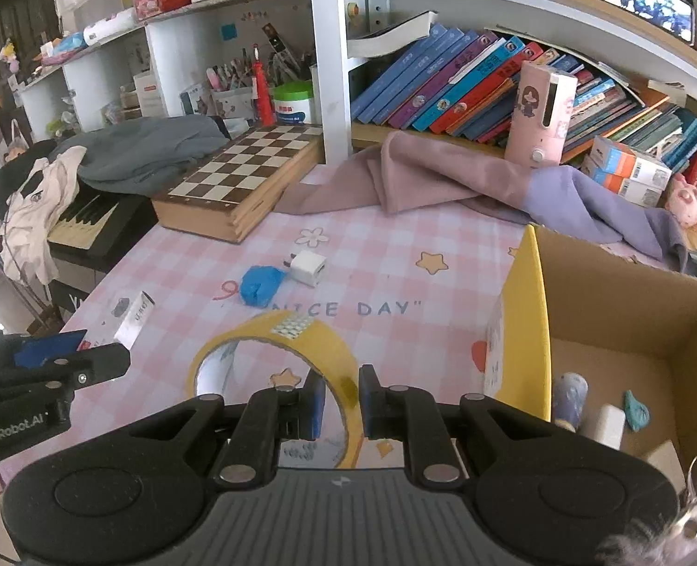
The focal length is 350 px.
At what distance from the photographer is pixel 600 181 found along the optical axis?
1.367 ft

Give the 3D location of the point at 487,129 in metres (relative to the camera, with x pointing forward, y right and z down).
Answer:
(0.494, 0.228, -0.252)

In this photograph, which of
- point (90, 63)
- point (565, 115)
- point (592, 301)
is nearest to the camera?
point (592, 301)

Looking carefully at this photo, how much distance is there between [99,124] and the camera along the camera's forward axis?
773mm

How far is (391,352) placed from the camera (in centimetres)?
29.9

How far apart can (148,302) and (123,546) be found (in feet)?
0.585

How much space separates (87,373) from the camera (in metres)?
0.130

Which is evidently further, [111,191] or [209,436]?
[111,191]

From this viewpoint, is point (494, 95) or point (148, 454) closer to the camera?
point (148, 454)

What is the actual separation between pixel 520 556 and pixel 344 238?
389 millimetres

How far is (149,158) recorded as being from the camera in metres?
0.462

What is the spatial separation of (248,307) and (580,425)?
1.087ft

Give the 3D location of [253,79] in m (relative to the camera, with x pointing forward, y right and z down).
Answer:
(0.616, -0.195, -0.428)

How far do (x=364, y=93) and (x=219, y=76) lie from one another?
36.8 centimetres

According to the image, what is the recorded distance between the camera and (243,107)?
664mm

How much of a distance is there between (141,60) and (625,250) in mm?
1292

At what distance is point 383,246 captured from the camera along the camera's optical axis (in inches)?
15.63

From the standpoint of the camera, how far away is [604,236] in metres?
0.399

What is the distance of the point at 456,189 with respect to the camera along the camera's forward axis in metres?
0.431

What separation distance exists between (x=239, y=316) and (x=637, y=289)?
37.3cm

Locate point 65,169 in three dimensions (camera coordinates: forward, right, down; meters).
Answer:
(0.486, -0.556, -0.230)

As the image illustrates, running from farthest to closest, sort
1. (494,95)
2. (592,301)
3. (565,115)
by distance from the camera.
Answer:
1. (494,95)
2. (565,115)
3. (592,301)

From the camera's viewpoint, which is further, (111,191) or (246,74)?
(246,74)
